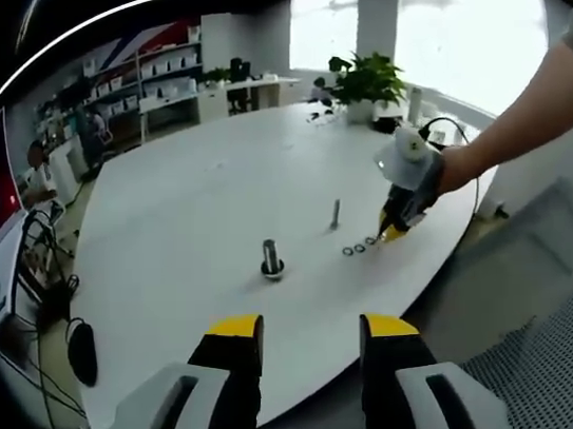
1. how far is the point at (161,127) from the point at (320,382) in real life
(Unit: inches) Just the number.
210.4
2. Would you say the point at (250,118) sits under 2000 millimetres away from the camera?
Yes
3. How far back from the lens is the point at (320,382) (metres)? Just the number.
0.208
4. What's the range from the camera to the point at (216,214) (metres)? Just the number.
0.467
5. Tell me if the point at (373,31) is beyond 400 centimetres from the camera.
No
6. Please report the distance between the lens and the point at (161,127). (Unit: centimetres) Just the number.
417.9
